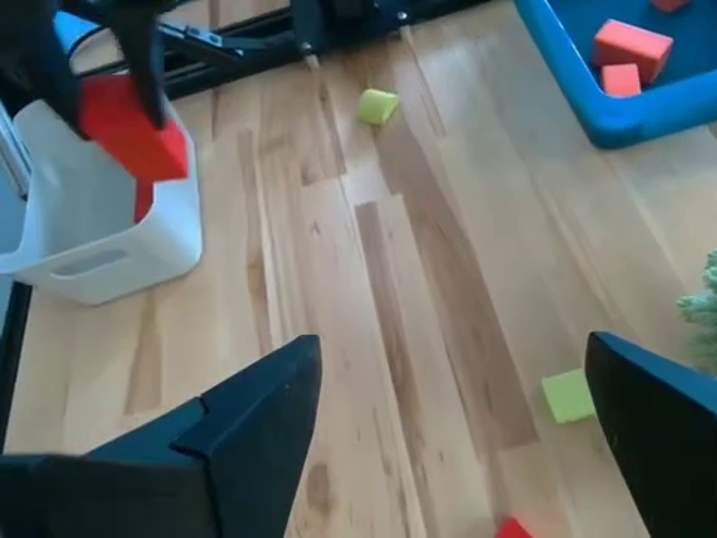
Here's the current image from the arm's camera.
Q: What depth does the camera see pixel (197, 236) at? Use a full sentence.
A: The distance from the camera to pixel (197, 236) is 45.6 centimeters.
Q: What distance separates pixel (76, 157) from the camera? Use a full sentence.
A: Pixel (76, 157) has a depth from the camera of 52.0 centimeters.
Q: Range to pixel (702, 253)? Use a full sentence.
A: Looking through the camera, pixel (702, 253) is about 33.4 centimeters away.
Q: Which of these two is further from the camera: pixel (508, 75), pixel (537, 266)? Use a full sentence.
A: Comparing pixel (537, 266) and pixel (508, 75), the more distant object is pixel (508, 75).
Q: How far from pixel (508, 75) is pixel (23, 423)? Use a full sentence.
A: Pixel (508, 75) lies at a distance from pixel (23, 423) of about 52.7 centimeters.
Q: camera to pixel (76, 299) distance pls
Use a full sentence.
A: The range from the camera to pixel (76, 299) is 44.2 centimeters.
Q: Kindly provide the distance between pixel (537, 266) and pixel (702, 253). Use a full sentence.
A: The distance of pixel (537, 266) from pixel (702, 253) is about 12.2 centimeters.
